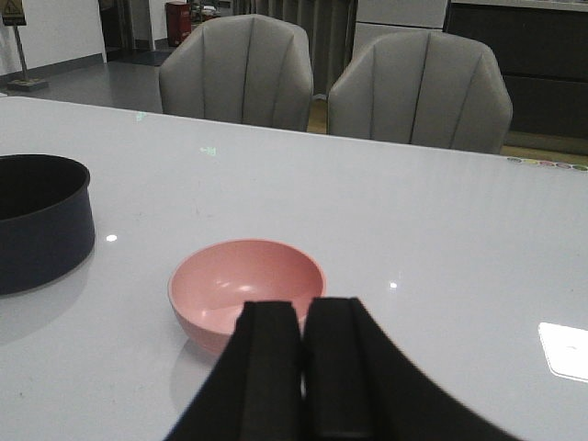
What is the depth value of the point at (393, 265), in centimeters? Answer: 52.3 cm
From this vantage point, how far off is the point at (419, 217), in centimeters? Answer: 62.9 cm
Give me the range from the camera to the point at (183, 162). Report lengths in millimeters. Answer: 765 mm
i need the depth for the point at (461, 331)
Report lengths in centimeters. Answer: 43.0 cm
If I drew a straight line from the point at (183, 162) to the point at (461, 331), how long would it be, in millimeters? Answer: 518 mm
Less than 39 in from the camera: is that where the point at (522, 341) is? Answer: Yep
